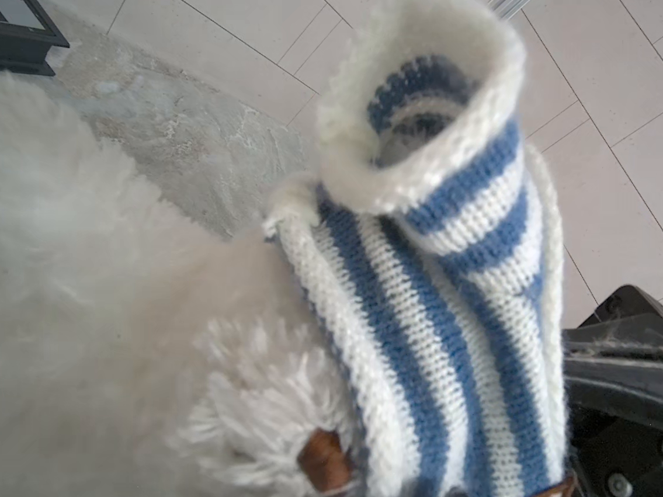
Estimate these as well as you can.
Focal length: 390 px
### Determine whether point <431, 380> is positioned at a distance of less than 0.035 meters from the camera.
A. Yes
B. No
B

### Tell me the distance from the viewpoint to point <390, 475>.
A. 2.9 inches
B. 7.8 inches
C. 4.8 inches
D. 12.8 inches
A

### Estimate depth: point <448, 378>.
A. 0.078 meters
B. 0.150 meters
A

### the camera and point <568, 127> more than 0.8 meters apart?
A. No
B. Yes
A

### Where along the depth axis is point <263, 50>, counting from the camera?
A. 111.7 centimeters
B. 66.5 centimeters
B

